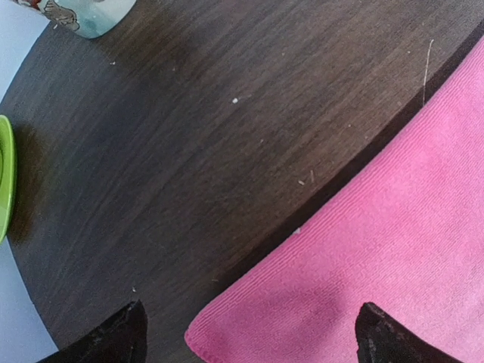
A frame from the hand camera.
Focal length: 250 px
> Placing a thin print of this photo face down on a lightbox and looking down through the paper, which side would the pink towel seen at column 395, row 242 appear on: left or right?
Left.
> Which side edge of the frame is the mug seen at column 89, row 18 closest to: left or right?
Left.
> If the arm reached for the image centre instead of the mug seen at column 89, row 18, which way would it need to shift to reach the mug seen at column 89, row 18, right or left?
Left.
